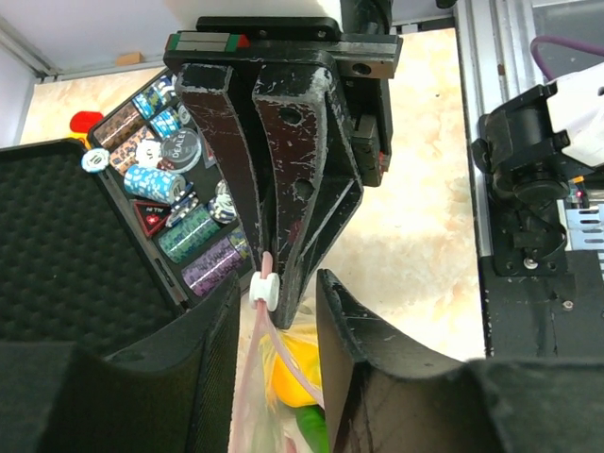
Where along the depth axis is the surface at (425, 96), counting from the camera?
That's 54.1cm.
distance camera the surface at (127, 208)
About 51.7cm.
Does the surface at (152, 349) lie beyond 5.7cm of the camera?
yep
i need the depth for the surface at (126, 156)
Around 52.7cm.
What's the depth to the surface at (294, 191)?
It's roughly 15.3cm from the lens.
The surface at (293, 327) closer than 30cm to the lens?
nope
